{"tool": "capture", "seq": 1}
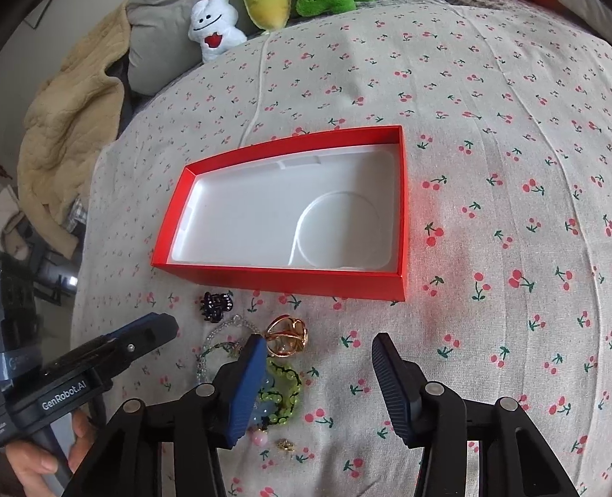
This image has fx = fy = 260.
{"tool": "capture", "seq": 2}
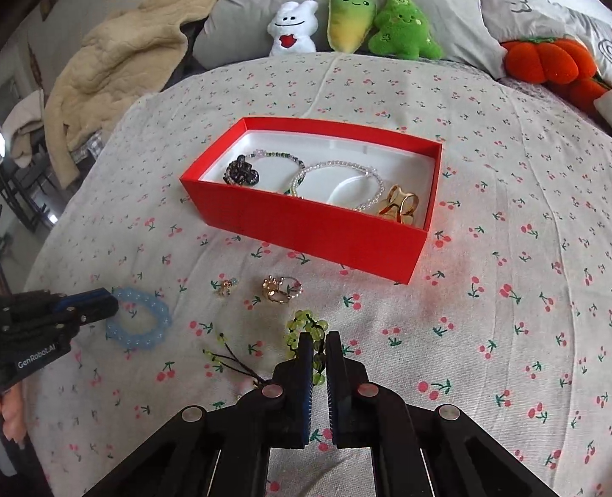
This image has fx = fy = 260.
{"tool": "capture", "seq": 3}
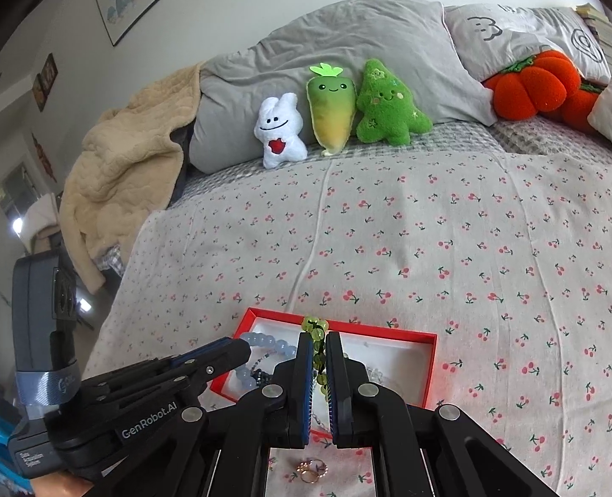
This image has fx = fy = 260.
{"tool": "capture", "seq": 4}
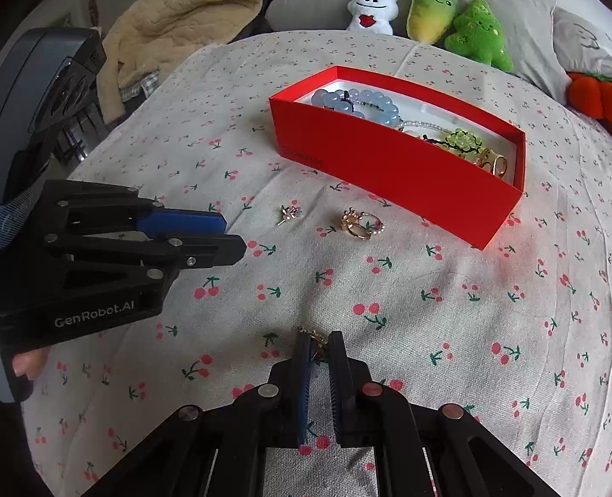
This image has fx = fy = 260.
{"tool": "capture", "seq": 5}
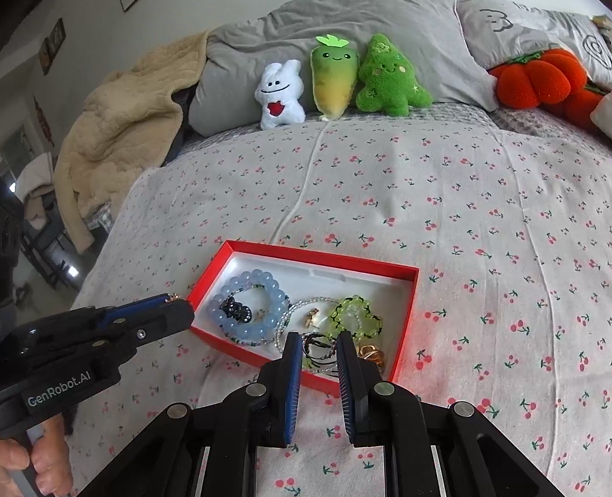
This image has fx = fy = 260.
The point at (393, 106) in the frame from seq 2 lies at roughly 28.1 cm from the camera.
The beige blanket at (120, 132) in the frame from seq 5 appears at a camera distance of 70.0 cm.
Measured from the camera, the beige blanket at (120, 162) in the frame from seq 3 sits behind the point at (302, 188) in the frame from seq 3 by 26.6 cm.
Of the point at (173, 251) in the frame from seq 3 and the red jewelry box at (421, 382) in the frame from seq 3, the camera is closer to the red jewelry box at (421, 382) in the frame from seq 3.
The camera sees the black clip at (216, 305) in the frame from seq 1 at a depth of 18.7 cm.
